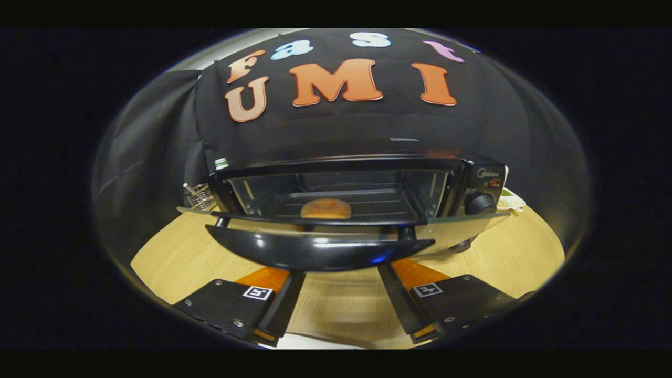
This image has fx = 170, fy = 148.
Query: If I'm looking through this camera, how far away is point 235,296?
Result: About 6.2 cm
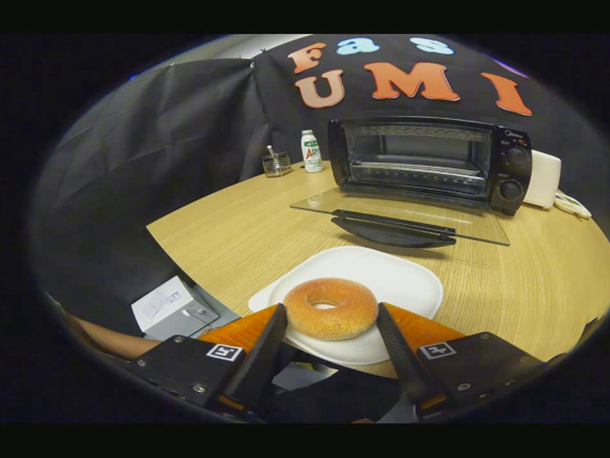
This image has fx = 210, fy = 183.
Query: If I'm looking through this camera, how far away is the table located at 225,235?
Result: About 35.9 cm
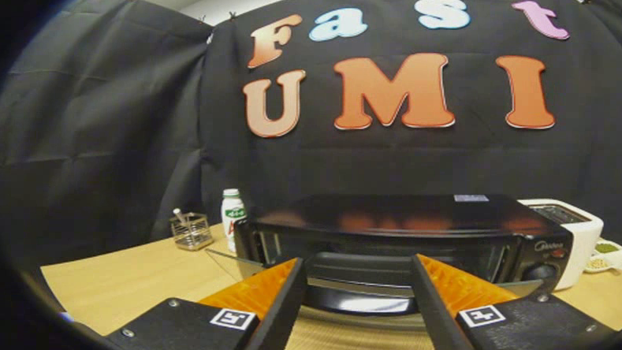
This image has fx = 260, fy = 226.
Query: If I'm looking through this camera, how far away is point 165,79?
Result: About 112.7 cm
